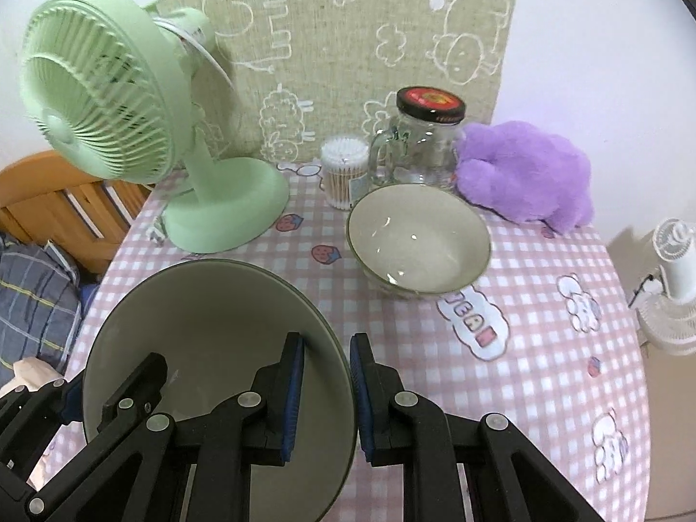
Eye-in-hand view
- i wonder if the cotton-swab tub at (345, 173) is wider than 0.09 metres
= no
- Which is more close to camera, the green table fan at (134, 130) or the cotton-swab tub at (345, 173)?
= green table fan
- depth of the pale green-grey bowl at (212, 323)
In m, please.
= 0.14
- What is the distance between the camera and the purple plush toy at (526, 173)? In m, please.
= 0.29
